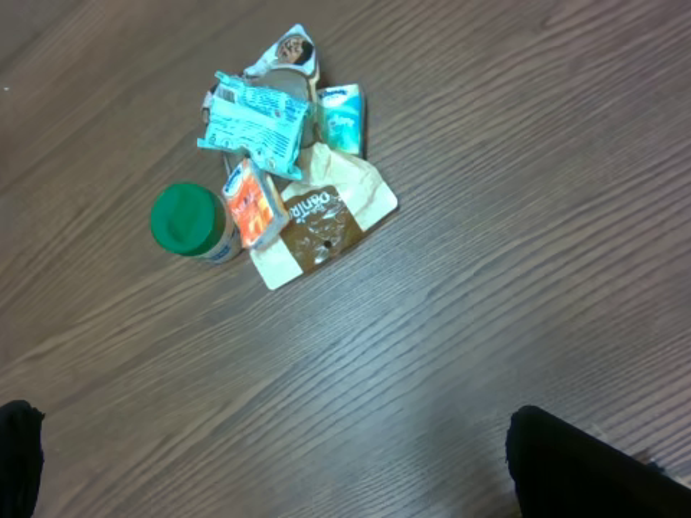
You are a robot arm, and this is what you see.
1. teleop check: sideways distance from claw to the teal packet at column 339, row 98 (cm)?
My estimate is 4.9 cm right.
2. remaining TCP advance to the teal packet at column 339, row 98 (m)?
The teal packet at column 339, row 98 is 0.402 m ahead.
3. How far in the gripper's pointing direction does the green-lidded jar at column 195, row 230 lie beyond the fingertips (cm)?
Still 31.4 cm.
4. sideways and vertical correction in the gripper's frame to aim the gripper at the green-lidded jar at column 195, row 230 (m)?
Shift 0.082 m left and 0.080 m down.
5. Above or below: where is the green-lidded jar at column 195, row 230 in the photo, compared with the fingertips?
In the photo, the green-lidded jar at column 195, row 230 is above the fingertips.
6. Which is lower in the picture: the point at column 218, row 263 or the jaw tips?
In the picture, the jaw tips appear lower than the point at column 218, row 263.
